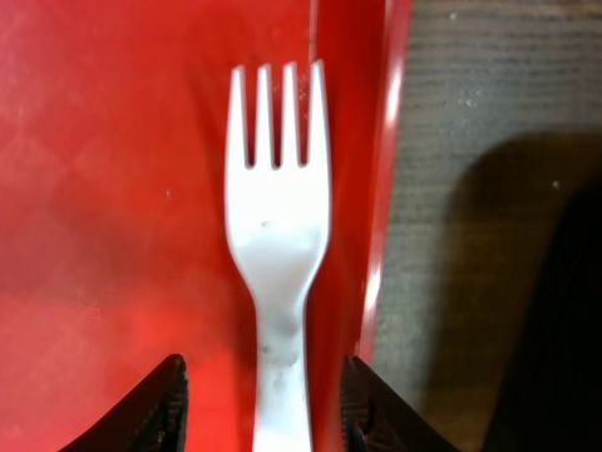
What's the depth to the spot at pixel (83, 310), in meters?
0.105 m.
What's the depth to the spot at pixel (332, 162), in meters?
0.096 m.
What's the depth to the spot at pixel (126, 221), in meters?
0.099 m.
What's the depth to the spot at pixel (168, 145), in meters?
0.094 m.
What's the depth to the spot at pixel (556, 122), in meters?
0.119 m.
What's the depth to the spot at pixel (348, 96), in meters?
0.091 m.
